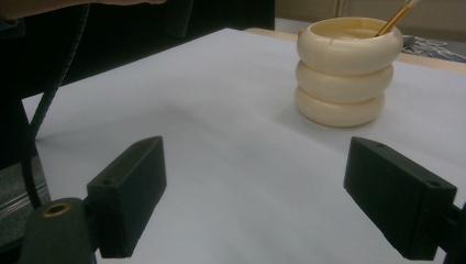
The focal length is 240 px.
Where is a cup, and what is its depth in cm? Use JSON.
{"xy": [346, 57], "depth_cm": 22.0}
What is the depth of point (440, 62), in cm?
42.2
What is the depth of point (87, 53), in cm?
76.5
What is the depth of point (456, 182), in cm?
19.9
